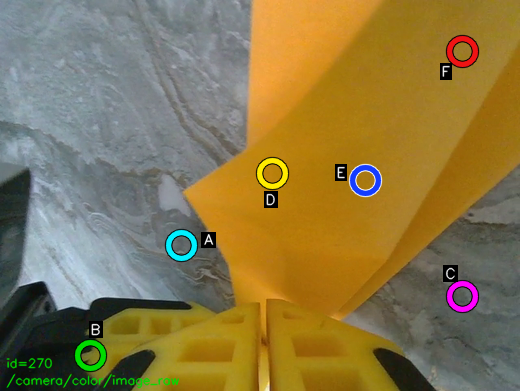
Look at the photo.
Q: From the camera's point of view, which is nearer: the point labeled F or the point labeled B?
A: The point labeled F.
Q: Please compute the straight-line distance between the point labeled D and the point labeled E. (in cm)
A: About 2.9 centimeters.
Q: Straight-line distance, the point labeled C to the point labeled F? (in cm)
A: About 5.4 centimeters.
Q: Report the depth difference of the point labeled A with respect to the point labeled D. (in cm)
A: About 4.9 centimeters.
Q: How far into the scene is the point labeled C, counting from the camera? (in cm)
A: About 7.4 centimeters.
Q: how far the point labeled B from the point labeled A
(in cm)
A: About 5.6 centimeters.
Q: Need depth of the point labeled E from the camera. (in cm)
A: About 7.9 centimeters.
